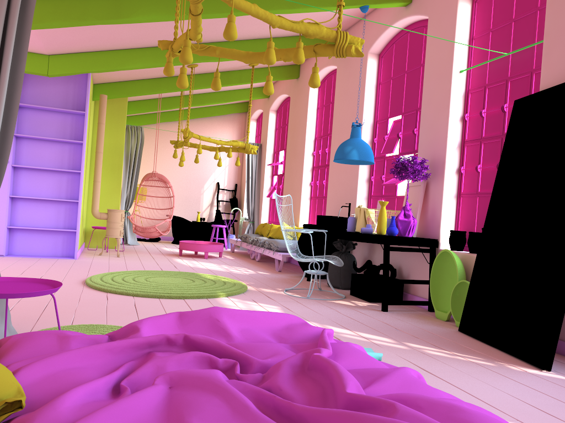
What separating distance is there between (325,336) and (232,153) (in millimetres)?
12364

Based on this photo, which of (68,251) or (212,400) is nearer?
(212,400)

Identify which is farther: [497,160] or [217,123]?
[217,123]

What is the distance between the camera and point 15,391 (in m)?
1.39

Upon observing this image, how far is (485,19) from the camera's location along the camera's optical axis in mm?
5368

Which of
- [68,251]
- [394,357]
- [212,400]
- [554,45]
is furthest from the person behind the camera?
[68,251]

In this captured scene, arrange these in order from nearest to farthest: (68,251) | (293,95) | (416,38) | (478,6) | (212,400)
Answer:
(212,400), (478,6), (416,38), (68,251), (293,95)

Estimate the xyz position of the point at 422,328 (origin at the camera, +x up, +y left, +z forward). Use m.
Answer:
(-1.03, -1.30, 4.54)

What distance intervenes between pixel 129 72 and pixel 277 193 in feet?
14.8

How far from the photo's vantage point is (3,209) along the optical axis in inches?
290

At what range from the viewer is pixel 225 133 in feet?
46.0

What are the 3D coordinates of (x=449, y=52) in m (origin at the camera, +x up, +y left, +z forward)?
(1.88, -1.90, 5.58)

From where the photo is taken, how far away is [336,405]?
1.46m

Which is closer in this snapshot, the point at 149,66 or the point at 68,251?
the point at 149,66

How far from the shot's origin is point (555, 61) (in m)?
4.20

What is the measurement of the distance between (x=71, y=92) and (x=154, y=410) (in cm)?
761

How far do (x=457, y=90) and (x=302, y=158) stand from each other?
449 centimetres

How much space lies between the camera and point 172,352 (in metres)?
1.84

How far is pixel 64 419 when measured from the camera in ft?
4.06

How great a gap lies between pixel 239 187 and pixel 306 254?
701cm

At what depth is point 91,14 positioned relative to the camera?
201 inches

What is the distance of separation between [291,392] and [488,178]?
4320 mm

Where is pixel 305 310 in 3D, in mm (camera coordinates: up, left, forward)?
(-955, -240, 5006)
